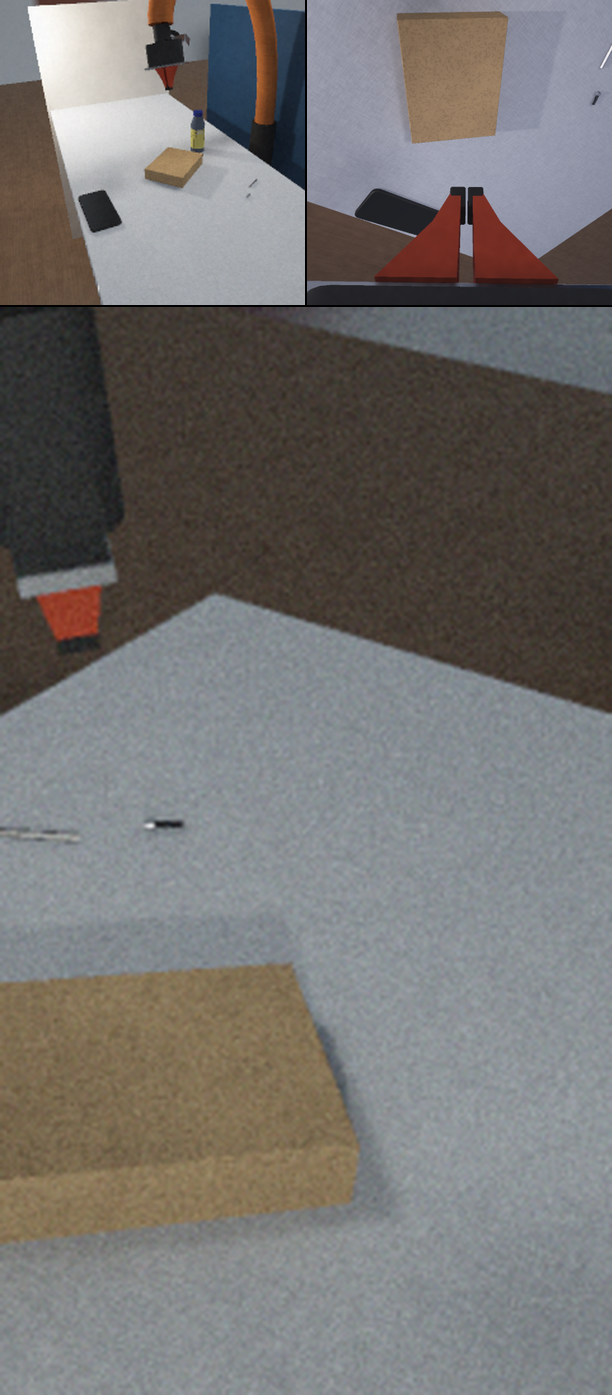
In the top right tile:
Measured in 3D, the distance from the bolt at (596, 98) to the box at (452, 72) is 24.0 cm.
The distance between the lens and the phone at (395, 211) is 47.9 cm.
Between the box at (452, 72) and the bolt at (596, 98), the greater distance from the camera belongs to the bolt.
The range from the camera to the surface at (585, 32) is 34.8 cm.
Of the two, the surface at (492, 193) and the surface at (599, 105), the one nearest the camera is the surface at (599, 105).
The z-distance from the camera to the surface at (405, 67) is 30.0 cm.
